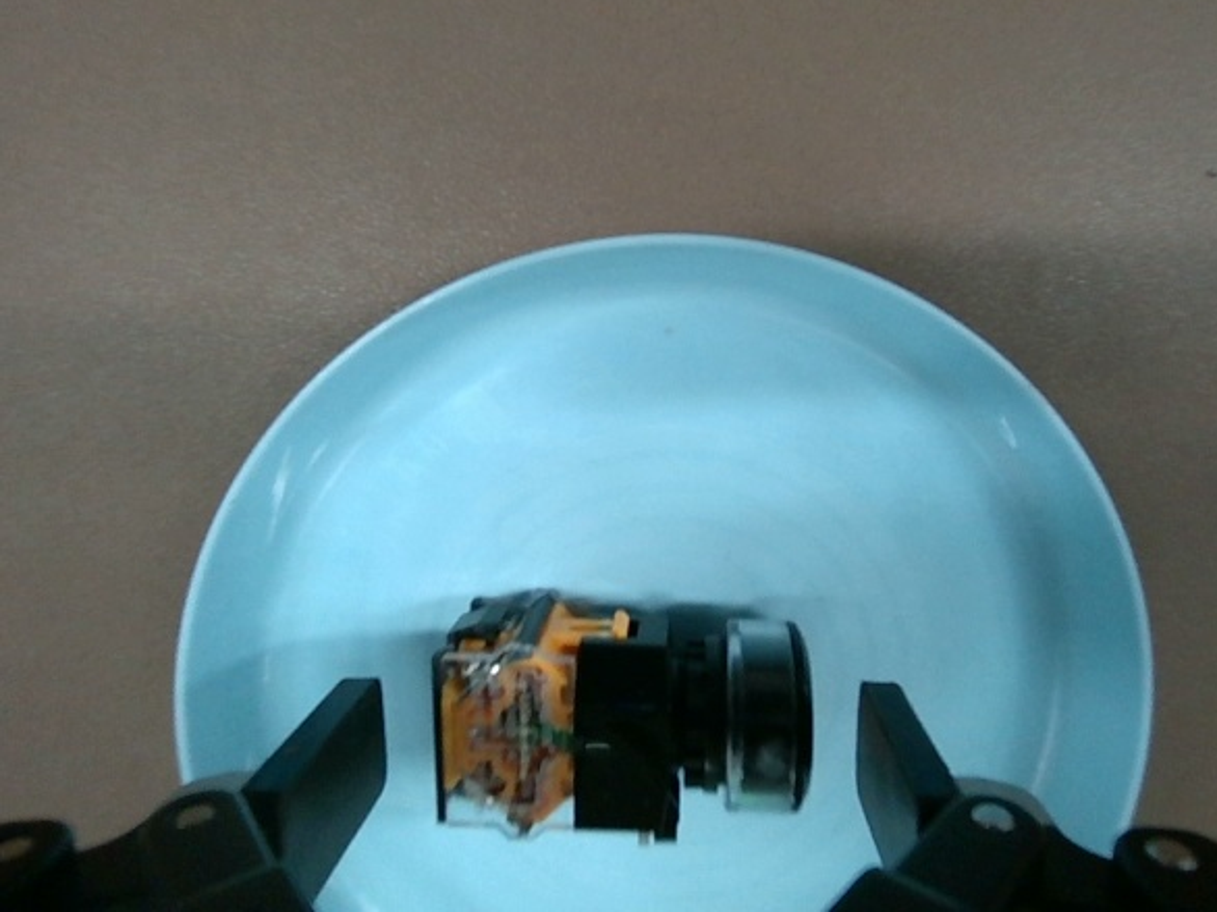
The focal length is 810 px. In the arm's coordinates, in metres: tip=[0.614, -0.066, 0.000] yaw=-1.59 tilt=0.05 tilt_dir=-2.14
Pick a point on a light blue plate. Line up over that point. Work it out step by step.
Light blue plate: pixel (634, 418)
Spot straight below the gripper: (620, 726)
Offset right in the picture ~ 0.005 m
Offset up in the picture ~ 0.063 m
Picture right, in the arm's axes = (cos(yaw), sin(yaw)) = (cos(-1.59), sin(-1.59)) = (-0.019, -1.000)
Picture up, in the arm's axes = (-sin(yaw), cos(yaw)) = (1.000, -0.019)
Move = offset right * picture right + offset up * picture up = 0.005 * (-0.019, -1.000) + 0.063 * (1.000, -0.019) = (0.063, -0.006) m
New position = tip + move = (0.614, -0.066) + (0.063, -0.006) = (0.677, -0.072) m
Length of the move = sqrt(0.063**2 + (-0.006)**2) = 0.063 m
Lined up already (within 0.02 m)? 0.063 >= 0.02, so no
